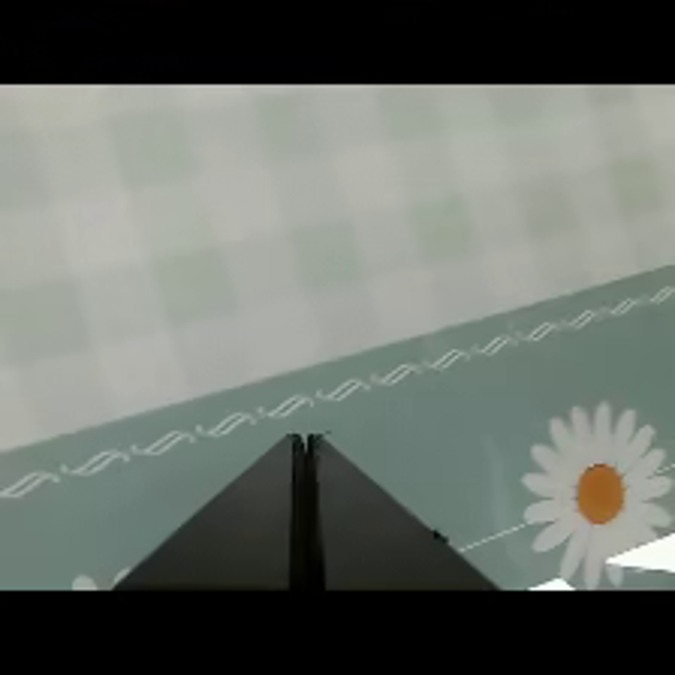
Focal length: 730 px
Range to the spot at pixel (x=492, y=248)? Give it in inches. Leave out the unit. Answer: 17.1
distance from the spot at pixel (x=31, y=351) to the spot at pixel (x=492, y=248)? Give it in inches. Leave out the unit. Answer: 10.4
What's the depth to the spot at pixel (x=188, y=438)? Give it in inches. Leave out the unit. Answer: 14.5
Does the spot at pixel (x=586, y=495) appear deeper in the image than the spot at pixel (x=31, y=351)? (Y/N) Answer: Y
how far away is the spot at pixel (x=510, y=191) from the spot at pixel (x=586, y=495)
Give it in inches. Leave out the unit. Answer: 7.6
